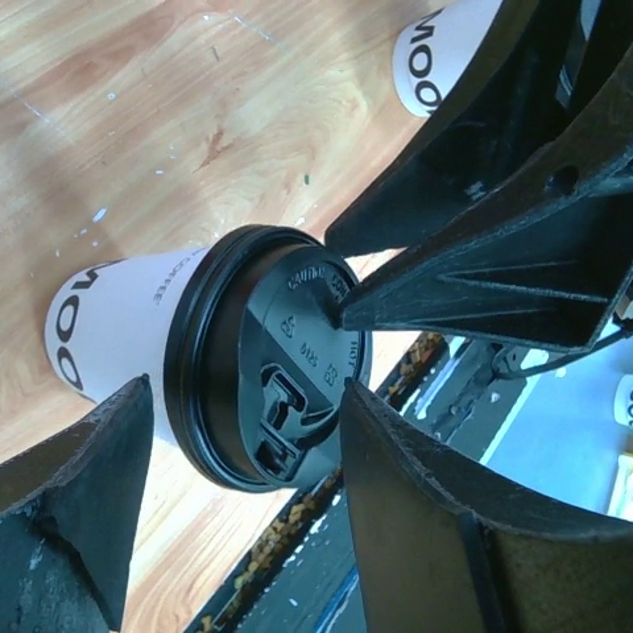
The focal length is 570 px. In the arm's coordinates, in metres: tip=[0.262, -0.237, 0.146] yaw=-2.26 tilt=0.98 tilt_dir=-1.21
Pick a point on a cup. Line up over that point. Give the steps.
Cup: at (211, 317)
Going straight down, the gripper lands at: (245, 388)
Gap right in the image ≈ -0.003 m
Gap up in the image ≈ 0.018 m
Image right, in the arm's axes = (cos(yaw), sin(yaw)) = (cos(-2.26), sin(-2.26)) = (-0.636, -0.772)
Image up, in the arm's axes = (-sin(yaw), cos(yaw)) = (0.772, -0.636)
Move = gap right × image right + gap up × image up = -0.003 × (-0.636, -0.772) + 0.018 × (0.772, -0.636) = (0.016, -0.009) m
New position = tip + move = (0.262, -0.237) + (0.016, -0.009) = (0.278, -0.246) m
Length of the move = √(0.016² + (-0.009)²) = 0.018 m
Lined up before moving (within 0.02 m)? 0.018 < 0.02, so yes
